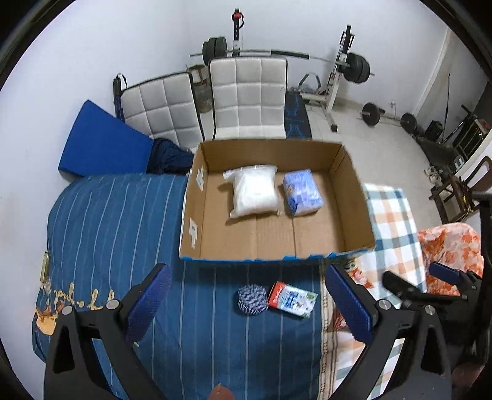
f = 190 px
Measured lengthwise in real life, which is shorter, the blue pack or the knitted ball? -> the knitted ball
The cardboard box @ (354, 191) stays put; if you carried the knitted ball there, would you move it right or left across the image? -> right
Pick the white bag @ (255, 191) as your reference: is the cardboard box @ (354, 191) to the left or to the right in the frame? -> right
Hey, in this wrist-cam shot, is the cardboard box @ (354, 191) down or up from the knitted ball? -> up
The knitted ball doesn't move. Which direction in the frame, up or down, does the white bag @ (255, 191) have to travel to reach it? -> down
